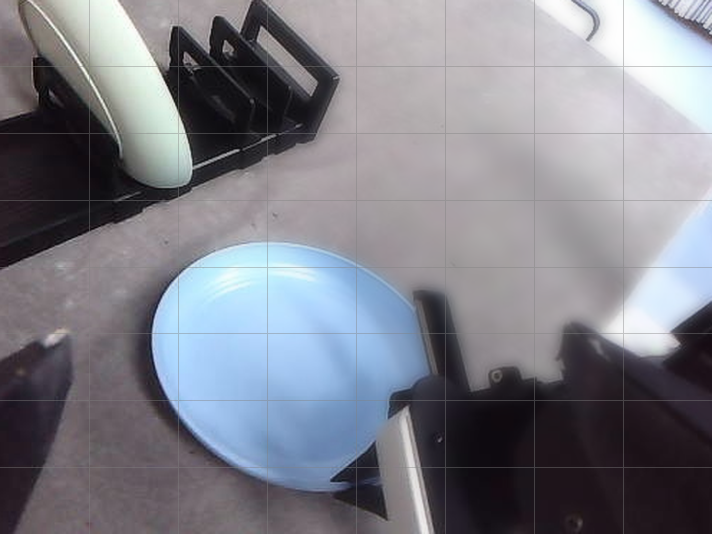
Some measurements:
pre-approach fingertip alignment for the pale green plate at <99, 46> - Left 12.4 centimetres, up 1.8 centimetres
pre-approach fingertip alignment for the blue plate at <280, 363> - Left 2.7 centimetres, down 20.2 centimetres
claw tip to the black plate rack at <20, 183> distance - 42.9 centimetres
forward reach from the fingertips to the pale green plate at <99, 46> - 26.9 centimetres
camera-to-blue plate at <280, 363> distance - 45.4 centimetres
